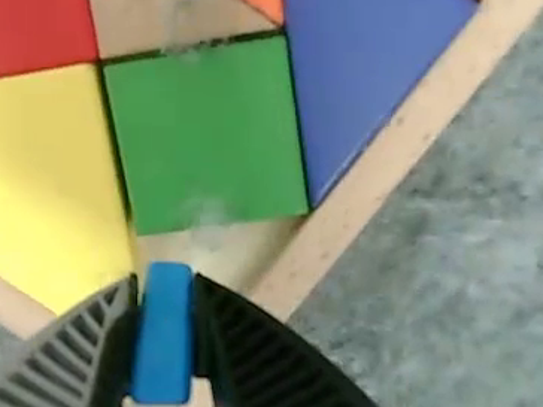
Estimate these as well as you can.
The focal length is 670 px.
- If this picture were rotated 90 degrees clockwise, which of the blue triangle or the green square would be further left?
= the green square
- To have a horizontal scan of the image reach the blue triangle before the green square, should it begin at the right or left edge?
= right
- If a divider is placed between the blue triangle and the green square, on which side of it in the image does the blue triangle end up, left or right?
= right
